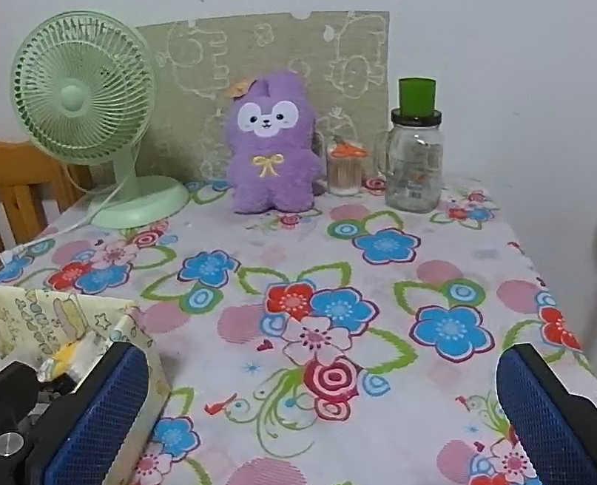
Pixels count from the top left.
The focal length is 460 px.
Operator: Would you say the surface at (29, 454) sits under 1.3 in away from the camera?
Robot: no
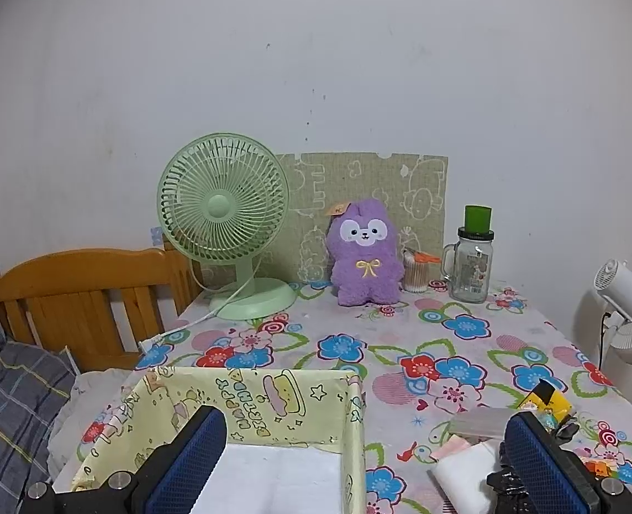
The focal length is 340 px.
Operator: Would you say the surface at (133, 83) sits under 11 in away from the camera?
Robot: no
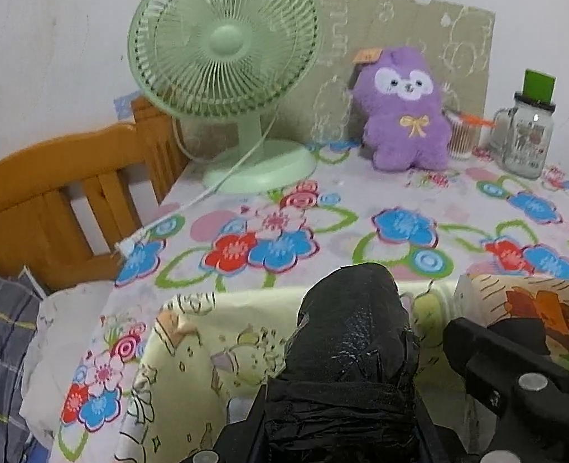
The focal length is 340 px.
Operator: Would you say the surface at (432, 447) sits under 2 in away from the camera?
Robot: no
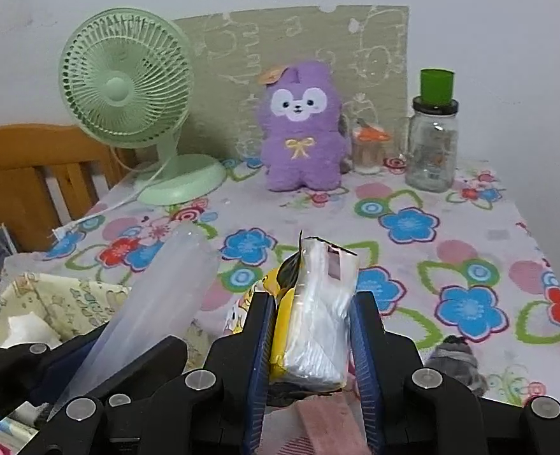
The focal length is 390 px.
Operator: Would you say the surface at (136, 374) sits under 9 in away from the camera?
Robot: yes
